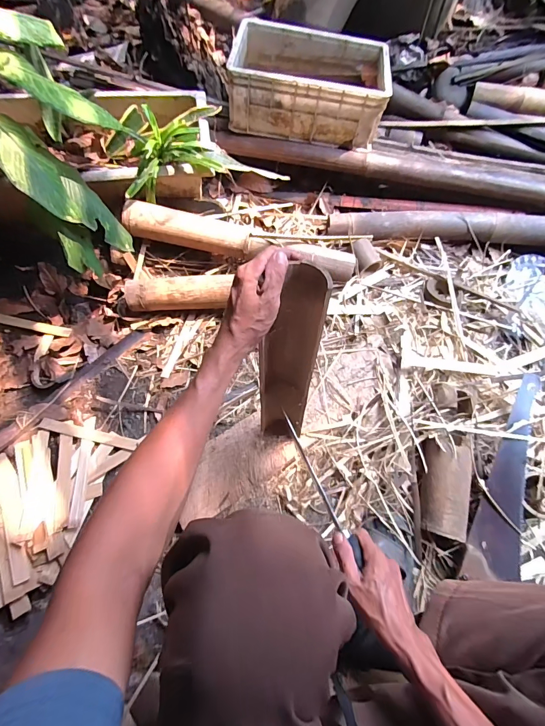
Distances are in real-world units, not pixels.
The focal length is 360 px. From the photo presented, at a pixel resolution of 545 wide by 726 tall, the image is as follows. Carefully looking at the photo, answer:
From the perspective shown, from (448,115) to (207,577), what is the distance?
53.33 inches

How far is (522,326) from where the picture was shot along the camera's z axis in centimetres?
86.2

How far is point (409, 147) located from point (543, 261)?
50.2 centimetres

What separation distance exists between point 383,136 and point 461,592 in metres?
1.188

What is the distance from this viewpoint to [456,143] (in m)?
1.074

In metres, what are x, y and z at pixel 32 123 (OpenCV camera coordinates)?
(-0.588, -0.585, 0.873)

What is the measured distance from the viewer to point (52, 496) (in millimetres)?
662

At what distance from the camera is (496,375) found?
2.631 feet

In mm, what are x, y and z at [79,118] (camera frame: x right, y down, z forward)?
(-336, -426, 622)

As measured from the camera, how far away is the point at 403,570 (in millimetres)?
633

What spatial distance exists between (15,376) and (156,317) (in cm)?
34.2

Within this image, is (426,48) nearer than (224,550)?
No

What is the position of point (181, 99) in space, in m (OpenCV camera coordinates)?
(-0.219, -0.637, 0.863)

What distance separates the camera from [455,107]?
1092mm

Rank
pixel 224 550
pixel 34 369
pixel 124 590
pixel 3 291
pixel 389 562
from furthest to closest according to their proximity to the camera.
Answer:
pixel 3 291 > pixel 34 369 > pixel 389 562 > pixel 124 590 > pixel 224 550

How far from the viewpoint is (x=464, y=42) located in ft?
3.742

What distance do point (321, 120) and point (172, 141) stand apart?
0.396 metres

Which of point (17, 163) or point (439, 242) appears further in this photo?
point (439, 242)

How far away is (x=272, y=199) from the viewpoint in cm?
103.4

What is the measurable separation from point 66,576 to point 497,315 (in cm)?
97.3

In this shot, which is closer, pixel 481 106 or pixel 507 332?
pixel 507 332

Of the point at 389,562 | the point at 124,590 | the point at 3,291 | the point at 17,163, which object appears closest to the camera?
the point at 124,590

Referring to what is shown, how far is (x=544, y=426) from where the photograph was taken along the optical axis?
2.359 feet
